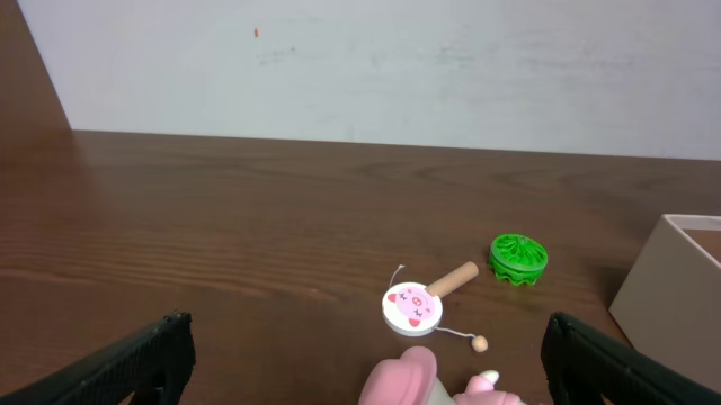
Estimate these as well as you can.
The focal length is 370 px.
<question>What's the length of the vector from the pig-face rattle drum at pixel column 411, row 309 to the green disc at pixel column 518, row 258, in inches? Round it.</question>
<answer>Roughly 5 inches in a straight line.</answer>
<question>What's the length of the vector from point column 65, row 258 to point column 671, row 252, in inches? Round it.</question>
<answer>Roughly 20 inches in a straight line.</answer>
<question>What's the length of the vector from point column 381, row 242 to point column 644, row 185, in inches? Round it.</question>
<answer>Roughly 16 inches in a straight line.</answer>
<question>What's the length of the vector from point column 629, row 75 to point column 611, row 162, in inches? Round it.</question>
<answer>Roughly 5 inches in a straight line.</answer>
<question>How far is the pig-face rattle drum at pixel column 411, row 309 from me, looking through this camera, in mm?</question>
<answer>Somewhere near 301 millimeters.</answer>
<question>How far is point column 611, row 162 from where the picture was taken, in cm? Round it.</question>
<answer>About 58 centimeters.</answer>
